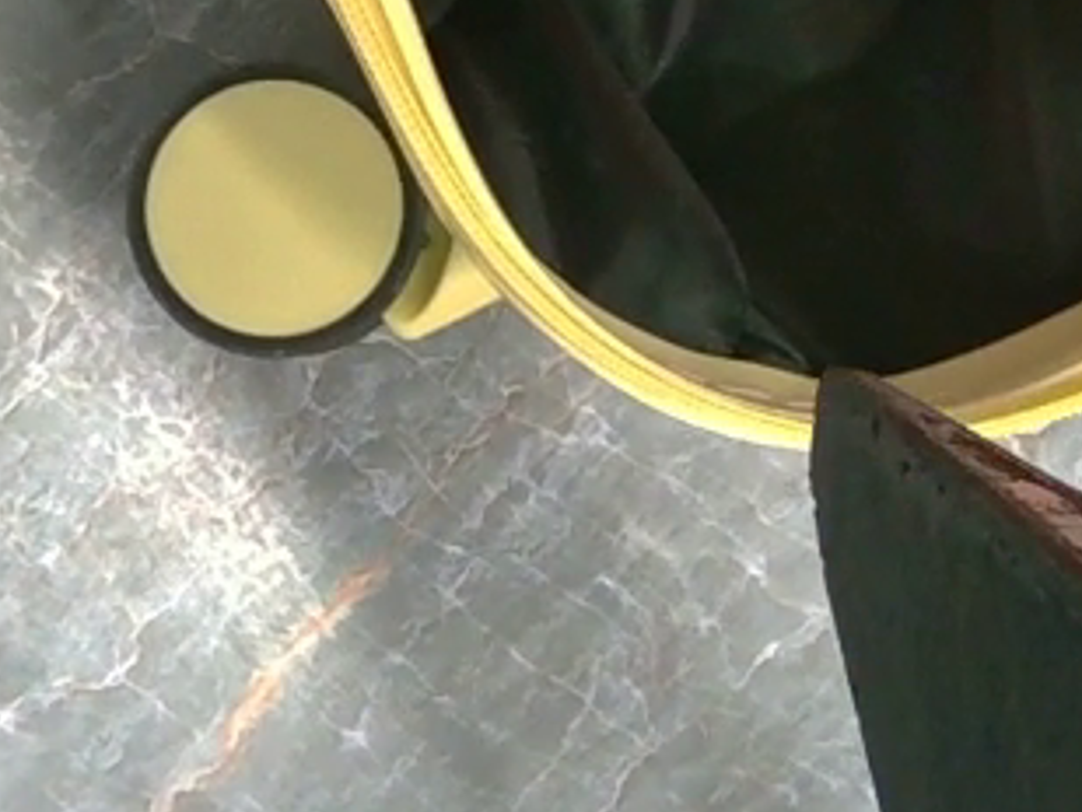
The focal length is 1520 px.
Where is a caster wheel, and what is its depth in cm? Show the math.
Location: (271, 211)
Endpoints: (141, 191), (405, 229)
Size in pixels = √((405 − 141)² + (229 − 191)²) = 267 px
True size ≈ 4.8 cm
Distance from the camera = focal length × true size ÷ size in pixels = 1520 × 4.8 ÷ 267 = 27.3 cm
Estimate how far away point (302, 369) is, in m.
0.33
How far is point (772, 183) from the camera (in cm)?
29.7
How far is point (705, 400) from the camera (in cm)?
22.2
